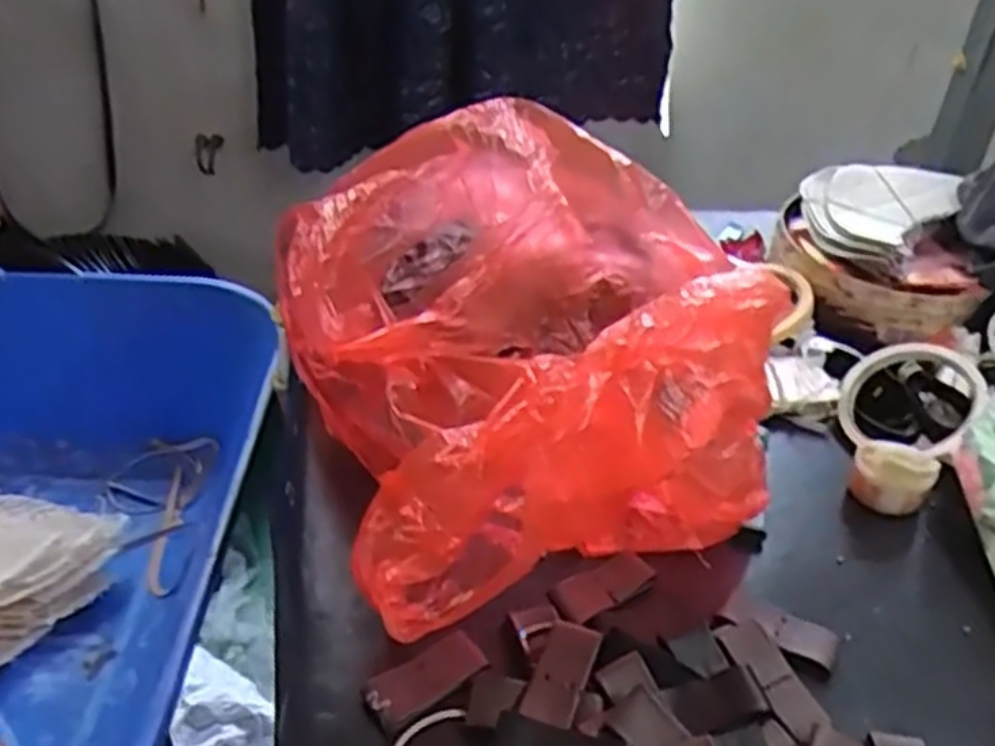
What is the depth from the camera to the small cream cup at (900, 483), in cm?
58.0
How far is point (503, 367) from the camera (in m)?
0.490
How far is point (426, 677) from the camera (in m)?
0.439
